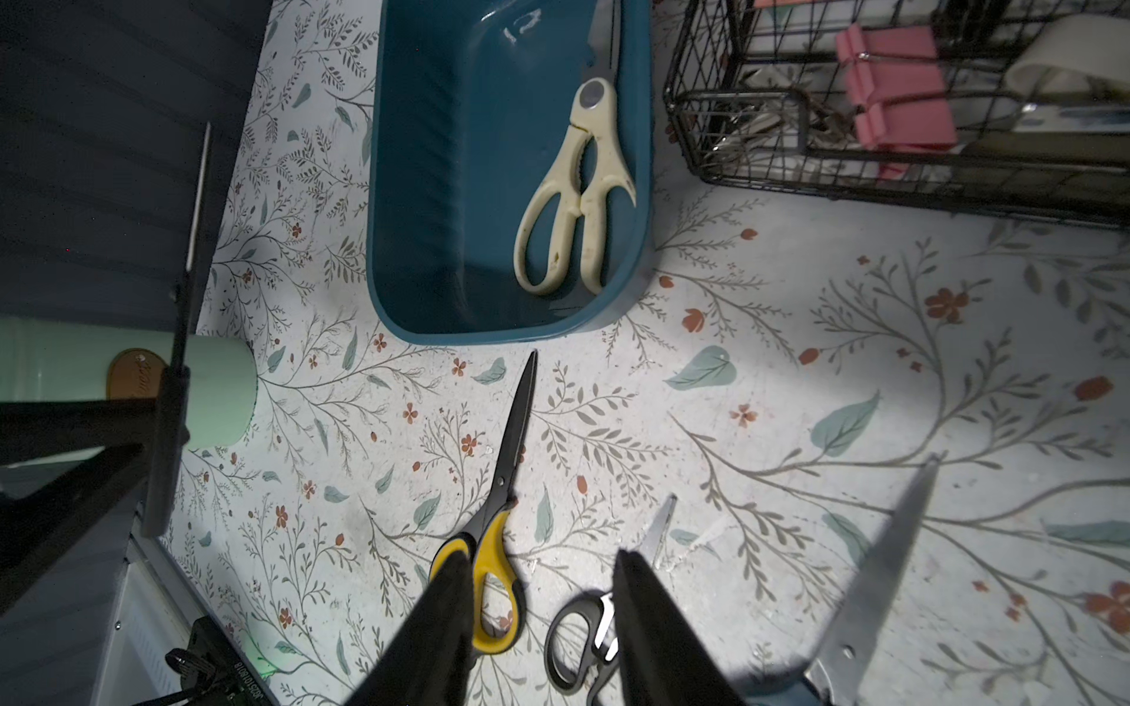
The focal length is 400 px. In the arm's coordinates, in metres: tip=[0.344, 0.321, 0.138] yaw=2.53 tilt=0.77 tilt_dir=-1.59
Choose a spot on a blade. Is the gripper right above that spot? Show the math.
Blade: at (845, 650)
Going straight down, the gripper lands at: (664, 488)
Gap right in the picture: about 0.071 m
Gap up in the picture: about -0.052 m
Picture right, in the arm's axes = (cos(yaw), sin(yaw)) = (cos(2.53), sin(2.53)) = (-0.819, 0.574)
Picture up, in the arm's axes = (-sin(yaw), cos(yaw)) = (-0.574, -0.819)
Move = gap right * picture right + gap up * picture up = 0.071 * (-0.819, 0.574) + (-0.052) * (-0.574, -0.819) = (-0.028, 0.083) m
Target = tip + move = (0.344, 0.321) + (-0.028, 0.083) = (0.316, 0.404) m
Length of the move = sqrt((-0.028)^2 + 0.083^2) = 0.088 m
Lined up (within 0.02 m)? 0.088 >= 0.02, so no
